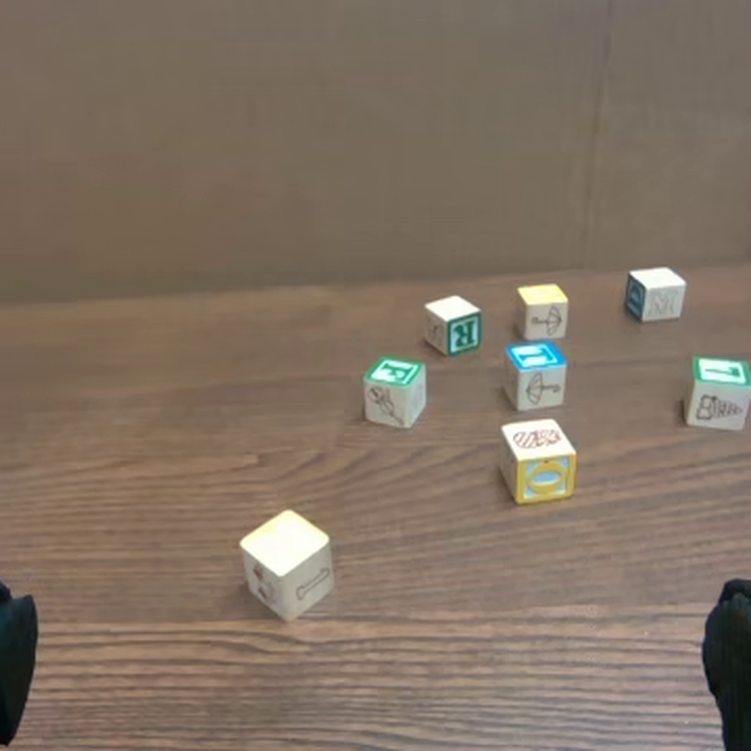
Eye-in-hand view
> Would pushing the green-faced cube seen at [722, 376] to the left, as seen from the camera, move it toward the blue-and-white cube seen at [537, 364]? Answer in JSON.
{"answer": "yes"}
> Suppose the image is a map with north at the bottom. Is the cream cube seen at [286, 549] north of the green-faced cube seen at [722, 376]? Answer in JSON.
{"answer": "yes"}
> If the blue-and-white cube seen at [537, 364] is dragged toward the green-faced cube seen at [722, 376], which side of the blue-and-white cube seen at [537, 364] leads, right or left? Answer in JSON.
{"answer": "right"}
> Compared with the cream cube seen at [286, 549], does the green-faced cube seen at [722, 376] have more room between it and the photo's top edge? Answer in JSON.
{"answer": "no"}
